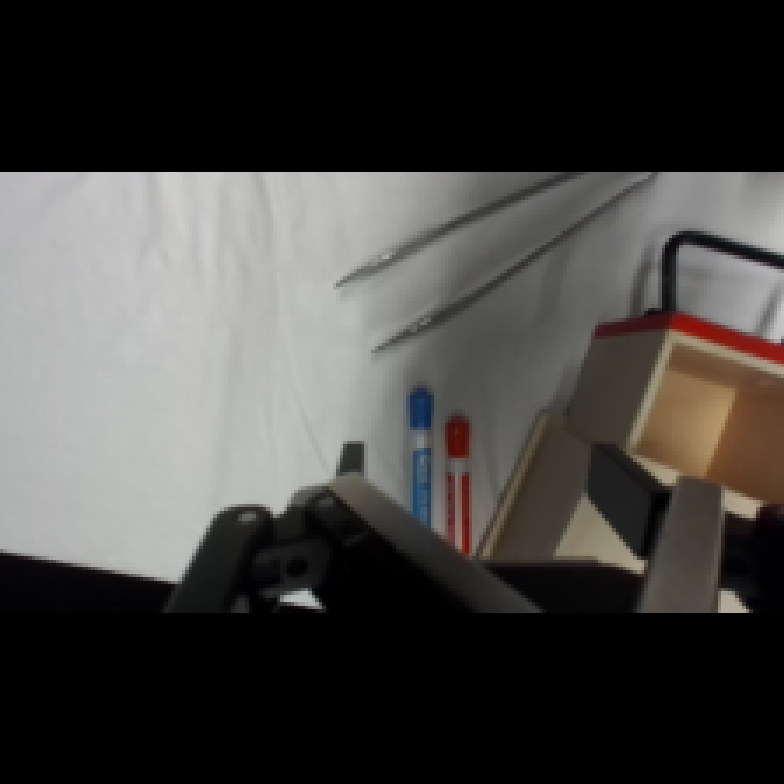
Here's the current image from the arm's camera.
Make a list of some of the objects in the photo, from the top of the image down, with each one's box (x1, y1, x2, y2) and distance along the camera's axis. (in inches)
1. wooden box: [480, 315, 784, 570]; 12.1 in
2. blue marker: [410, 388, 434, 528]; 12.2 in
3. red marker: [444, 416, 472, 556]; 12.9 in

